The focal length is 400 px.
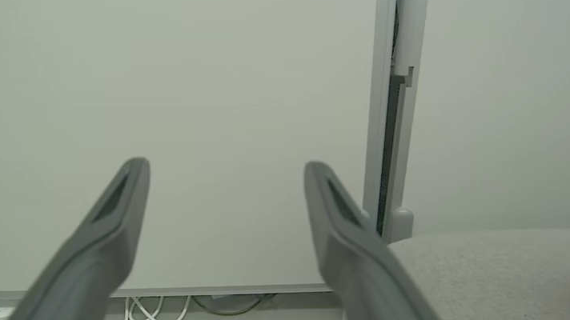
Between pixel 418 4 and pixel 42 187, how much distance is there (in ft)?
2.30

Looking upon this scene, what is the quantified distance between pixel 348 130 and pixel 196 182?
0.914 feet

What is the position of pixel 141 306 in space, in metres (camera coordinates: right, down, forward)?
(-0.301, 0.309, 0.794)

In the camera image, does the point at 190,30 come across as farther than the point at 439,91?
No

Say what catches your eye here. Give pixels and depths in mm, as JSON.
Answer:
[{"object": "seat", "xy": [505, 298], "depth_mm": 365}]

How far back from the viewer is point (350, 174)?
0.71 metres

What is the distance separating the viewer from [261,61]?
0.62 meters

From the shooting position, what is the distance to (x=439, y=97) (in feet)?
2.23

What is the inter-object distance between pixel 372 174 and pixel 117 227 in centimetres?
67.0

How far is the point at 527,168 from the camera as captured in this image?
74.7 cm

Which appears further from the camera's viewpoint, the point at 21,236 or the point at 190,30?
the point at 21,236

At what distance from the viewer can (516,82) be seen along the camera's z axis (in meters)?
0.68

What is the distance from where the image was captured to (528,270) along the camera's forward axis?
397 mm

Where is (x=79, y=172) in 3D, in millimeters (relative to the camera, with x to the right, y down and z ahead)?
(-364, 22, 655)

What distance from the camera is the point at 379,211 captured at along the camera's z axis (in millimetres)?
770

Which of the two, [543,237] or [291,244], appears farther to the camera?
[291,244]

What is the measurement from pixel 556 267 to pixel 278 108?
0.41 meters

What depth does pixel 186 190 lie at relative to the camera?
2.267ft
